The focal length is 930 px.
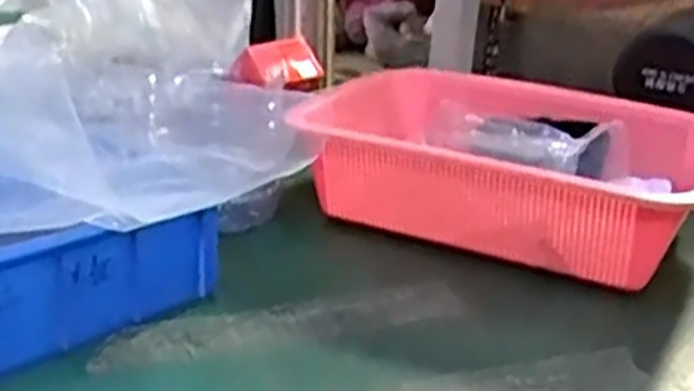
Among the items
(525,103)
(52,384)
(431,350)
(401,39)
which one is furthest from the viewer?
(401,39)

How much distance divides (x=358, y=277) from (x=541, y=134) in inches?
7.71

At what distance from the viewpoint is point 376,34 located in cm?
204.0

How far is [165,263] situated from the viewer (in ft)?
1.746

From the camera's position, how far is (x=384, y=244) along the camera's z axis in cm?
65.8

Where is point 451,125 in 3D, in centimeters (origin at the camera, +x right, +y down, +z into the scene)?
(8.9, -6.0, 79.2)

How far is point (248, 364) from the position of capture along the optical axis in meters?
0.500

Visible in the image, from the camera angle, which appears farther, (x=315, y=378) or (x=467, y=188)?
(x=467, y=188)

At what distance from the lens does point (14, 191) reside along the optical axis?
0.559m

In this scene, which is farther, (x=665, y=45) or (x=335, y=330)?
(x=665, y=45)

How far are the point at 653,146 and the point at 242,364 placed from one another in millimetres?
384

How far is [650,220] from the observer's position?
544mm

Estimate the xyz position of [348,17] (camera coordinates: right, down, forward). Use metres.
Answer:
(0.004, -0.414, 2.169)

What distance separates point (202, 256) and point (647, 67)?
46.1 centimetres

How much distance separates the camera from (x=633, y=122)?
0.725 meters

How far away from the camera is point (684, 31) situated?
77.9cm

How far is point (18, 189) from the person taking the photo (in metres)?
0.559

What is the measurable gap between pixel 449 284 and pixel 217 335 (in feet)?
0.534

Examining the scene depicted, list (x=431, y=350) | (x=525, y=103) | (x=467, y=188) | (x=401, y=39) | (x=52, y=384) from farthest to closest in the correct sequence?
(x=401, y=39), (x=525, y=103), (x=467, y=188), (x=431, y=350), (x=52, y=384)

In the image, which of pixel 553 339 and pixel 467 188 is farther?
pixel 467 188

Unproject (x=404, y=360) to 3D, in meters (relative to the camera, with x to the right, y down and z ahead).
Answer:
(0.032, 0.091, 0.511)

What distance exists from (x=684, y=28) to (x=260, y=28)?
0.360m

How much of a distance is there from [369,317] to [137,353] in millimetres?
138
